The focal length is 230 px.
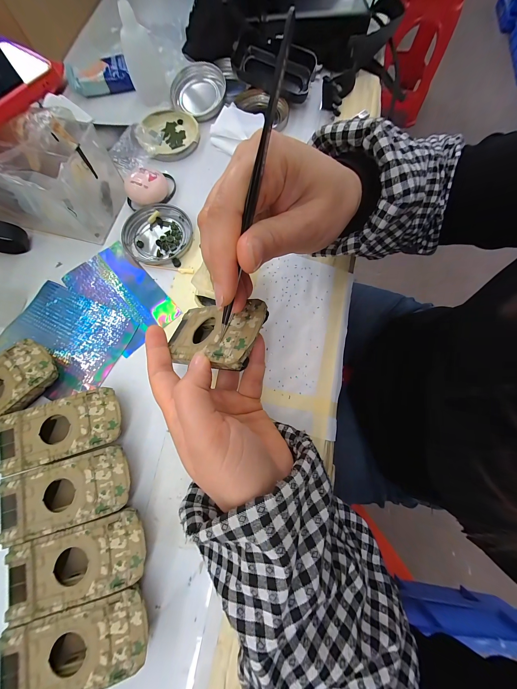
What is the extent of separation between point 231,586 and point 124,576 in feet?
0.372

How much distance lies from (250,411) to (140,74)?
453 millimetres

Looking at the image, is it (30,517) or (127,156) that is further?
(127,156)

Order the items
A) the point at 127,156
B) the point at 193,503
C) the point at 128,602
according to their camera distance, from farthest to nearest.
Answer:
the point at 127,156 → the point at 128,602 → the point at 193,503

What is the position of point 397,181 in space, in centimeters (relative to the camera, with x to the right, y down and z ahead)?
(9.2, -10.8, 15.0)

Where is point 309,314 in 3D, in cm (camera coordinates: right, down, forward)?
(5.6, -3.4, 24.9)

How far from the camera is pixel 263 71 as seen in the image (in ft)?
1.045

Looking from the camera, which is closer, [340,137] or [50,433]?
[340,137]

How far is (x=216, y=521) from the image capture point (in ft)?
0.369

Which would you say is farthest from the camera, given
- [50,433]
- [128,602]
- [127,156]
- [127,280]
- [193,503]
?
[127,156]

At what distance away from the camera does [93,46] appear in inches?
14.59

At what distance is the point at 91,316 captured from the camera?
245 millimetres

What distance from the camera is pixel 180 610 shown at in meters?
0.186

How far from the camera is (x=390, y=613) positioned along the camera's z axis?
0.143m

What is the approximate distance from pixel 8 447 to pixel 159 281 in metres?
0.198

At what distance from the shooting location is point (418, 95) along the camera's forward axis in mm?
1365

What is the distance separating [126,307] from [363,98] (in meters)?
0.438

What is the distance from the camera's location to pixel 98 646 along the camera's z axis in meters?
0.160

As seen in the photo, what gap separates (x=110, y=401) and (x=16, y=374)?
0.293 feet

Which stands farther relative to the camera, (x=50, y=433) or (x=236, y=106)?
(x=236, y=106)

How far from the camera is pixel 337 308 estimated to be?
25.0 centimetres

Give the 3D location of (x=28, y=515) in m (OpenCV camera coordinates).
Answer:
(-0.182, 0.135, 0.179)

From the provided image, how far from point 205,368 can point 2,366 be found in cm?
21.4
